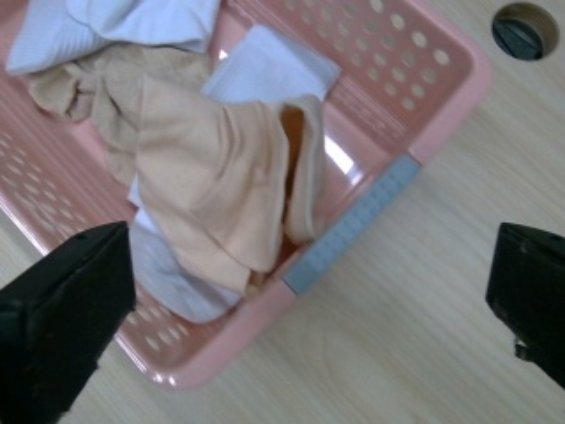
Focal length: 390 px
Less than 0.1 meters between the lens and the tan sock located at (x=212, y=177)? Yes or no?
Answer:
no
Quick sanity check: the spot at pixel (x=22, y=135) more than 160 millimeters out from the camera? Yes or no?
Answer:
yes
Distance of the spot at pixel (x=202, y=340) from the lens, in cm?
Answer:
About 18.1 centimeters from the camera.
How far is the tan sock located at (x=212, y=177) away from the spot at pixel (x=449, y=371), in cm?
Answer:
Approximately 18.4 centimeters.
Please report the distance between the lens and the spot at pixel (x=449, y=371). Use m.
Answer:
Roughly 0.235 meters from the viewpoint.
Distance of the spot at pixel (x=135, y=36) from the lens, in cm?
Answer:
It's 24.9 centimeters away.
